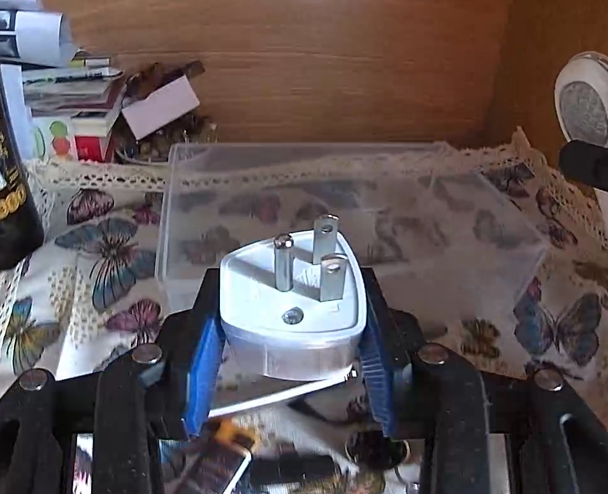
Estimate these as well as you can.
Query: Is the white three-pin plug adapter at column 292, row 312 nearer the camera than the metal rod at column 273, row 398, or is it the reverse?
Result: The white three-pin plug adapter, by the look of it.
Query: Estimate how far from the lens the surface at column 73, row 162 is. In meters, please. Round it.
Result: About 0.29 m.
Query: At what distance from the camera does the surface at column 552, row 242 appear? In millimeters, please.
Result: About 363 mm from the camera.
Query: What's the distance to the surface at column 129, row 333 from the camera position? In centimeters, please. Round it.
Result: I'd estimate 24 cm.
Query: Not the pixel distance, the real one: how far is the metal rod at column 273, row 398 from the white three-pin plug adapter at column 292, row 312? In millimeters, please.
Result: Just about 131 mm.
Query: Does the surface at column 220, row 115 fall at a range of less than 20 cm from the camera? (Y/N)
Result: N
